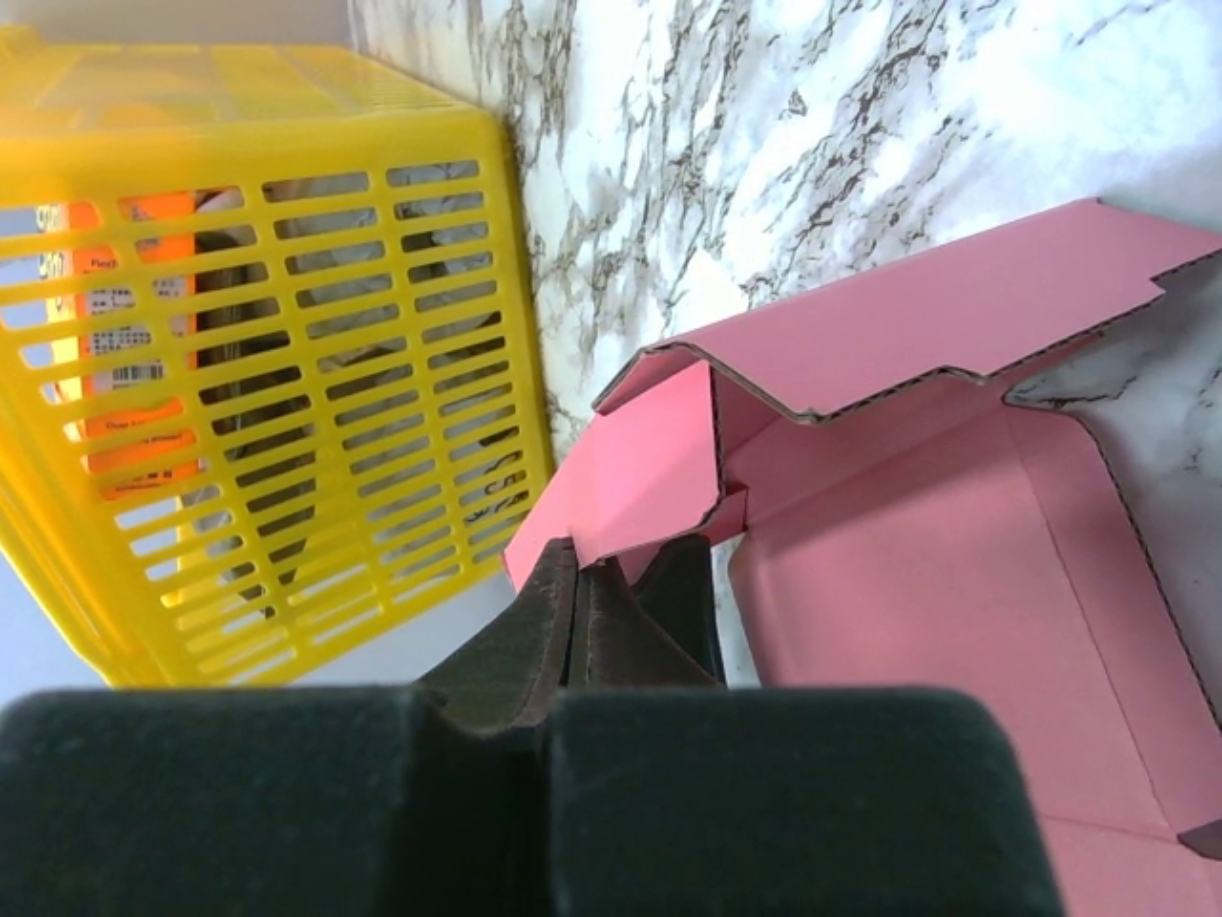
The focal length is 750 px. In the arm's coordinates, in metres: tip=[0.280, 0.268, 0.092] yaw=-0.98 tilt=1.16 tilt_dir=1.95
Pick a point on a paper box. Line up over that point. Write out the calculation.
Paper box: at (940, 530)
Spot straight below the gripper: (882, 461)
Offset right in the picture ≈ 0.021 m
Offset up in the picture ≈ -0.003 m
Picture right, in the arm's axes = (cos(yaw), sin(yaw)) = (cos(-0.98), sin(-0.98)) = (0.557, -0.830)
Picture up, in the arm's axes = (-sin(yaw), cos(yaw)) = (0.830, 0.557)
Move = offset right * picture right + offset up * picture up = 0.021 * (0.557, -0.830) + (-0.003) * (0.830, 0.557) = (0.009, -0.019) m
New position = tip + move = (0.280, 0.268) + (0.009, -0.019) = (0.289, 0.249) m
Length of the move = sqrt(0.009^2 + (-0.019)^2) = 0.021 m
Lined up before moving (within 0.02 m)? 0.021 >= 0.02, so no
